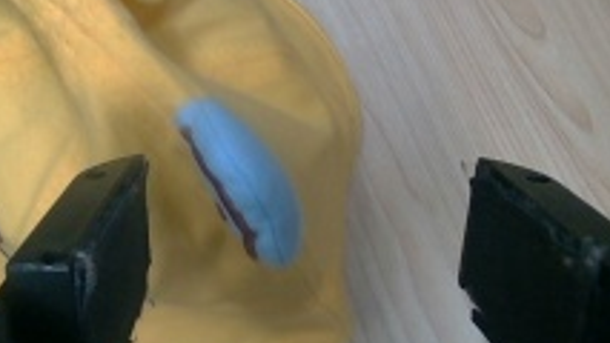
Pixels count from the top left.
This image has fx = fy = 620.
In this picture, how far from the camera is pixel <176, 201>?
around 167mm
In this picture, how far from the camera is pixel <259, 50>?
around 205mm
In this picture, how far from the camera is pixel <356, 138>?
around 278mm
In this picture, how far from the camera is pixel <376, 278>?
around 281mm
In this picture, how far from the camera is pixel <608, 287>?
around 72mm
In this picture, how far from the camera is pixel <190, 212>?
around 171mm
